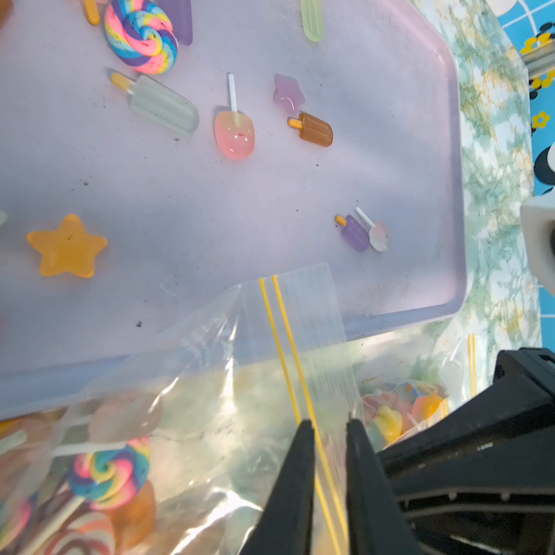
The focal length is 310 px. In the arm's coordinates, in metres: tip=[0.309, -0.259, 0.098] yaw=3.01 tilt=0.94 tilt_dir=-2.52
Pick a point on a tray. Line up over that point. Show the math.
Tray: at (18, 130)
Where the gripper would land: (325, 436)
Error right in the image ~ -0.074 m
Error up in the image ~ 0.095 m
Image right, in the arm's axes = (cos(yaw), sin(yaw)) = (cos(3.01), sin(3.01)) = (-0.991, 0.131)
Image up, in the arm's axes = (-sin(yaw), cos(yaw)) = (-0.131, -0.991)
Move = error right * image right + error up * image up = -0.074 * (-0.991, 0.131) + 0.095 * (-0.131, -0.991) = (0.061, -0.104) m
Goal = tip + move = (0.309, -0.259) + (0.061, -0.104) = (0.370, -0.363) m
Distance to move = sqrt(0.061**2 + (-0.104)**2) = 0.121 m
Lined up already (within 0.02 m)? 0.121 >= 0.02, so no
